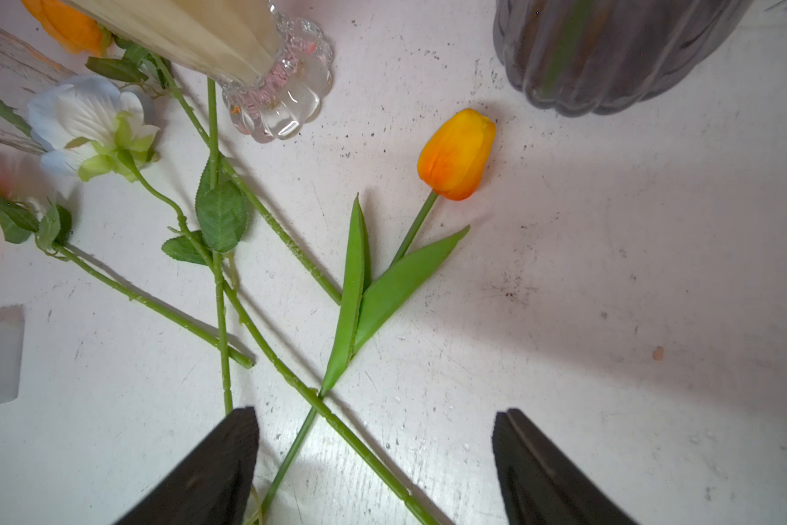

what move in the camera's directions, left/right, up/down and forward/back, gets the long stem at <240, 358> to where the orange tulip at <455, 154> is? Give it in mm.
137 mm right, 117 mm up, 54 mm back
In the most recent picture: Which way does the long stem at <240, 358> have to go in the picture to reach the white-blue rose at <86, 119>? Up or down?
Up
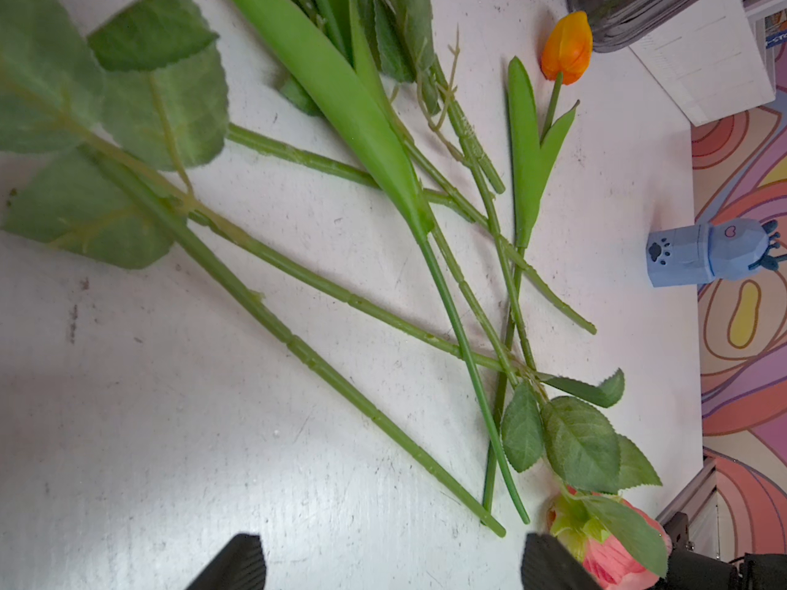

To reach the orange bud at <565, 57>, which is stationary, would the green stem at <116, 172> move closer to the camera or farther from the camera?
Farther
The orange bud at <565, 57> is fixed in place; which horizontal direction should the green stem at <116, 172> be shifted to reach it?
Right
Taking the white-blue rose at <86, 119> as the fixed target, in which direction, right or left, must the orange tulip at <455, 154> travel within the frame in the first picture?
Left
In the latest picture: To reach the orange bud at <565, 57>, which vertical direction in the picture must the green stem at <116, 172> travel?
Up
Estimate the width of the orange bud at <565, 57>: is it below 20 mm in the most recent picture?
No
